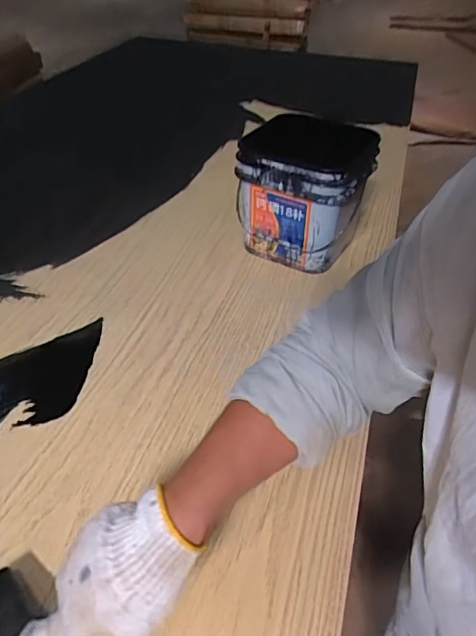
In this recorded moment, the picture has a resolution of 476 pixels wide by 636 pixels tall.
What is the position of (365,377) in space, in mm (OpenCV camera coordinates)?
(112, 53, 434)

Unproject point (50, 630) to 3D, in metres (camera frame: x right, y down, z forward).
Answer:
(-0.148, 0.247, 0.389)

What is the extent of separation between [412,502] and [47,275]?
129.7 cm

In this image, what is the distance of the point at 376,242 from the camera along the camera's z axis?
95.3 centimetres

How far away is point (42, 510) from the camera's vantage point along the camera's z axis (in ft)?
1.780

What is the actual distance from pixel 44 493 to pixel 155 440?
13.7 centimetres

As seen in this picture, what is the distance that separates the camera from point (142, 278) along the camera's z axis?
33.53 inches

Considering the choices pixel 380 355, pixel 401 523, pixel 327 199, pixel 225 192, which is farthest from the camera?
pixel 401 523

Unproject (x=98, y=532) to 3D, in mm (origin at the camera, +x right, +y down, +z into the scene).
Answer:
(-110, 168, 388)

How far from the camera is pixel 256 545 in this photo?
0.517m

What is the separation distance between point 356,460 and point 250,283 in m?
0.371

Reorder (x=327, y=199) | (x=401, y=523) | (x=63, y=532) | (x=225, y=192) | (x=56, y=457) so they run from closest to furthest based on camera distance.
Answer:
(x=63, y=532), (x=56, y=457), (x=327, y=199), (x=225, y=192), (x=401, y=523)

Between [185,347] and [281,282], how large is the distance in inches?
8.60

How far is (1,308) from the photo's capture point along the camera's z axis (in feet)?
2.575

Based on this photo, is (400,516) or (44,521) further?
(400,516)

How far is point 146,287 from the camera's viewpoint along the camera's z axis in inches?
32.89

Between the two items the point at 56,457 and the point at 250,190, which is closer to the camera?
the point at 56,457

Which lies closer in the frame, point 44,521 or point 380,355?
point 380,355

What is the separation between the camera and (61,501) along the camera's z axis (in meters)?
0.550

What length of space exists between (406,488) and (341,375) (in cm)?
130.5

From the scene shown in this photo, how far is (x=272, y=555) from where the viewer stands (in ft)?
1.673

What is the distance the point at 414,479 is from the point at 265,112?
1.228 m

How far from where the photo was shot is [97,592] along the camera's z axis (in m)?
0.359
